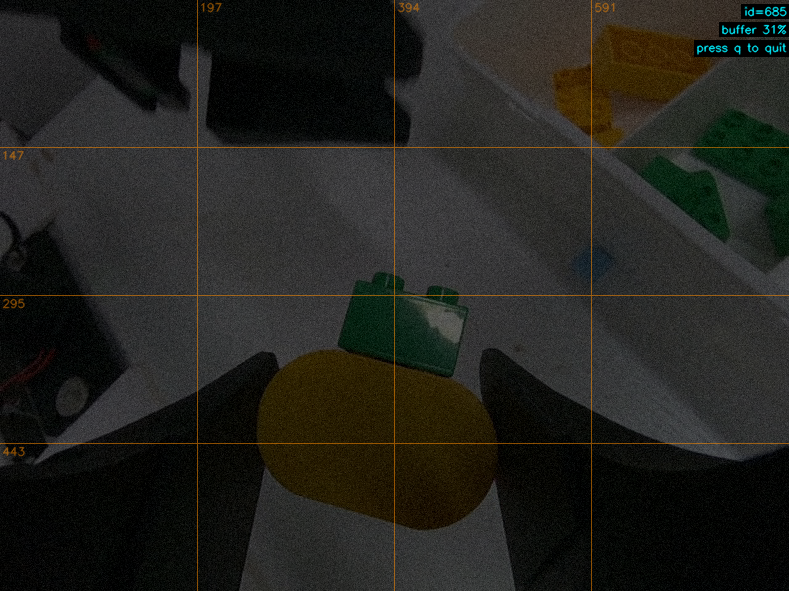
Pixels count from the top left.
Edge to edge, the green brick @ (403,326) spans 1.9 centimetres.
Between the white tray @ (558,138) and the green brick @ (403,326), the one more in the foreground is the green brick.
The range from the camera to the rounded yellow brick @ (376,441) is 12.3 centimetres.
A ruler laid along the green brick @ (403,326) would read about 3.1 centimetres.
